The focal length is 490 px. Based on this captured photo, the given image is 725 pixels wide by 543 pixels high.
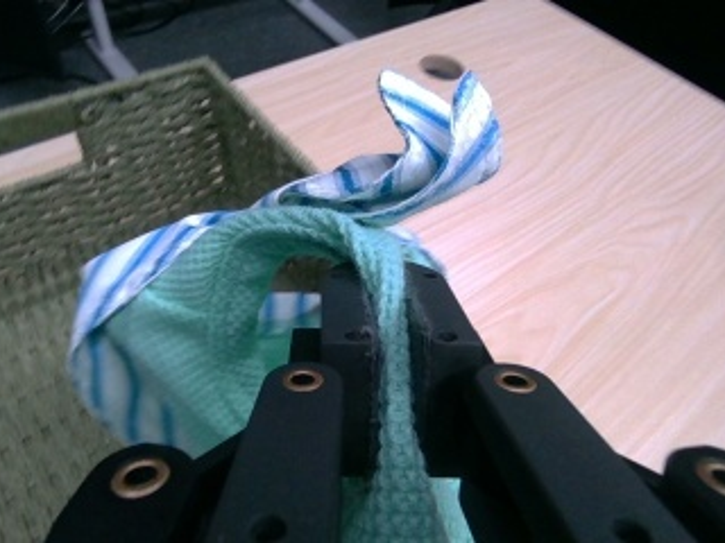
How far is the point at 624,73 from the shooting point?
587 millimetres

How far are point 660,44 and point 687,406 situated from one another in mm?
1172

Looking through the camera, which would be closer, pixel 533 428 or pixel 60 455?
pixel 533 428

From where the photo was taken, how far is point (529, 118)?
0.509 m

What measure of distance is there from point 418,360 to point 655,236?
0.428 metres

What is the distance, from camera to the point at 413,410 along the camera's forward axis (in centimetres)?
8.6

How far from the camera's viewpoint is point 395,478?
0.081 meters

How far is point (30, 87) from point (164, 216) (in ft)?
4.806

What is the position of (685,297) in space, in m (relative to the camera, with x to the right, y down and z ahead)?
(0.254, 0.021, 0.400)

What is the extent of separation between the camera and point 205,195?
368 mm

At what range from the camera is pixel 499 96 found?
1.724 feet

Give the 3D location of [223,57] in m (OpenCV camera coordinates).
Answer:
(-0.473, -0.724, 1.634)

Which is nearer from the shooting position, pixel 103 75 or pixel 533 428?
pixel 533 428

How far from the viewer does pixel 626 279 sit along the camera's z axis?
40.0cm

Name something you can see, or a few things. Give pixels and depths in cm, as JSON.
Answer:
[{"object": "blue-striped cloth", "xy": [422, 145], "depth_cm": 11.8}, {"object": "mint-green cloth", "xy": [229, 329], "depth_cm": 14.0}]

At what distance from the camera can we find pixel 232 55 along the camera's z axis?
1.652 m

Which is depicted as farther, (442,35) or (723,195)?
(442,35)

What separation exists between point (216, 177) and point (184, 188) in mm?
25
